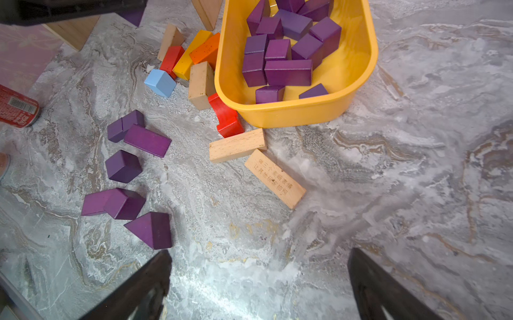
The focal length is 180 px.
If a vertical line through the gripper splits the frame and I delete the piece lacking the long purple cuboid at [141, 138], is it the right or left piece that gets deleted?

right

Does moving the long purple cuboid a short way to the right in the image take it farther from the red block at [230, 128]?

no

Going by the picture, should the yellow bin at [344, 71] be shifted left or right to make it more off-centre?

right

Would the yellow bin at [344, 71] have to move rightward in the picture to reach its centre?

no

